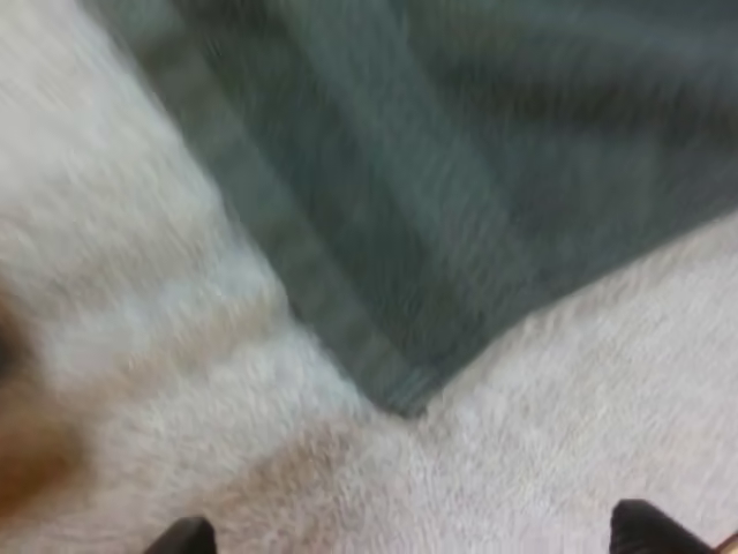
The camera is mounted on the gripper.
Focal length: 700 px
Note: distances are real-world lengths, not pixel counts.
Between the point at 72,294 and the point at 281,361, the distance is 6.8 centimetres.
The camera's distance to the point at 697,330 is greater than its distance to the point at 351,449 by 5.5 centimetres.
As the crow flies, the point at 112,306 to the point at 659,313 is 20.9 centimetres.
